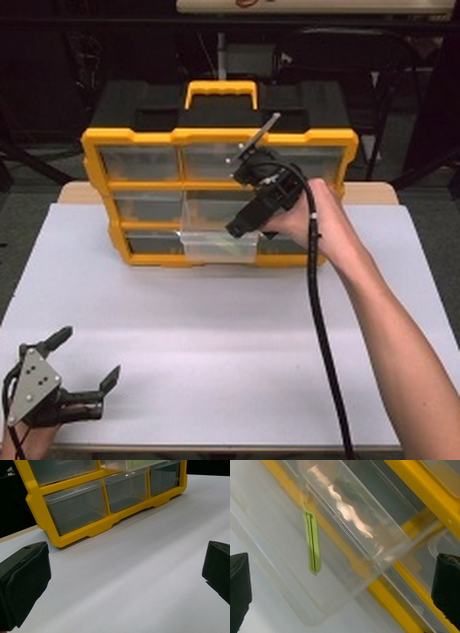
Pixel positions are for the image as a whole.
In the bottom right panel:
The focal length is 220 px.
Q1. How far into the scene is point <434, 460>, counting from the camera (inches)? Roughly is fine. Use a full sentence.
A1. The z-distance from the camera to point <434, 460> is 5in.

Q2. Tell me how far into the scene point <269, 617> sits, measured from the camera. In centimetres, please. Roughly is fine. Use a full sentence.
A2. The camera sees point <269, 617> at a depth of 29cm.

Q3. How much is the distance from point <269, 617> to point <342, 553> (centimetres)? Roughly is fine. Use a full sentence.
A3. The direct distance between point <269, 617> and point <342, 553> works out to 13cm.

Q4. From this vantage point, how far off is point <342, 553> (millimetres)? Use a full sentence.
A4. From the lens, point <342, 553> is about 326mm away.

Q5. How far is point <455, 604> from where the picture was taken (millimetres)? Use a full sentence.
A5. Point <455, 604> lies at roughly 86mm from the camera.

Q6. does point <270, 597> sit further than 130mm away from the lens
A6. Yes

